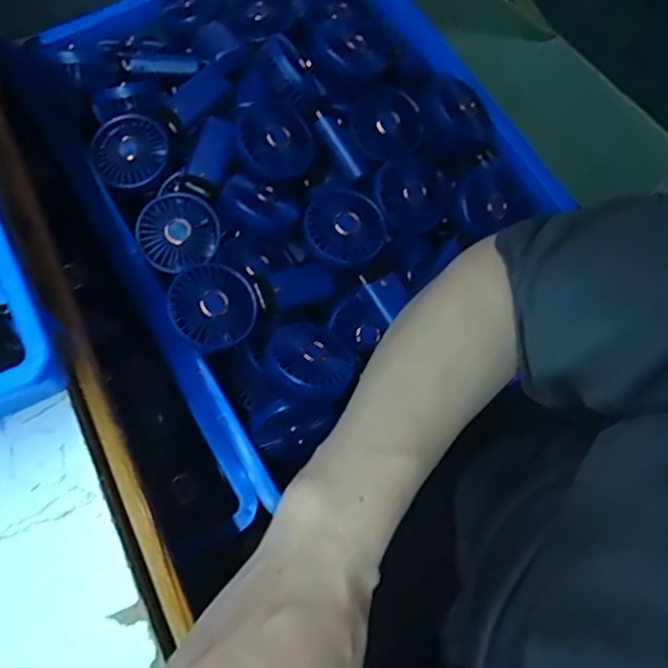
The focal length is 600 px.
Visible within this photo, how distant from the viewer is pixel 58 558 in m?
0.387

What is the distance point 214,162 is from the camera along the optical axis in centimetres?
67.1

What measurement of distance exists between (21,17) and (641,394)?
4.172 ft

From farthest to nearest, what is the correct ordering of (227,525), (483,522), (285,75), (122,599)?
(285,75) → (227,525) → (483,522) → (122,599)

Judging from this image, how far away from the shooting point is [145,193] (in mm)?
737

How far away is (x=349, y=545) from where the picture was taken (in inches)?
10.75

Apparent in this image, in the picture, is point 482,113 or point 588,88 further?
point 588,88

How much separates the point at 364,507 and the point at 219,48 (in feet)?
2.079

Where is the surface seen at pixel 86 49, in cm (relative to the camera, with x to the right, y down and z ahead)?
(-29.2, -33.6, 71.0)

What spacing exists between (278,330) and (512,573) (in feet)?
1.084

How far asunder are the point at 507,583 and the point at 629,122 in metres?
0.660

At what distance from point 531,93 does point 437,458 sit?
78.0 cm

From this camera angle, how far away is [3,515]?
39.5 cm

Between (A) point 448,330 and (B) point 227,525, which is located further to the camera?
(B) point 227,525

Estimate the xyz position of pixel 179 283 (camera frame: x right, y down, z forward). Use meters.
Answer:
(-0.148, -0.049, 0.580)

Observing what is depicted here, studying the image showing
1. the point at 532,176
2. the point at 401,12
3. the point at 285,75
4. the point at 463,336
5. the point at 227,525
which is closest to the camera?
the point at 463,336

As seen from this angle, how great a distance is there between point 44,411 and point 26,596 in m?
0.118

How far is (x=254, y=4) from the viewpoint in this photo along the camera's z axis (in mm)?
755

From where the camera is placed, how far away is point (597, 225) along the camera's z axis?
32.9 centimetres

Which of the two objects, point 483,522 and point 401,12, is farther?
point 401,12

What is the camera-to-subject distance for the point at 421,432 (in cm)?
30.5

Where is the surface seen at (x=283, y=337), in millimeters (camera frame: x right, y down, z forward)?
(-51, 4, 610)

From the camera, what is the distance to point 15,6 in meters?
1.110
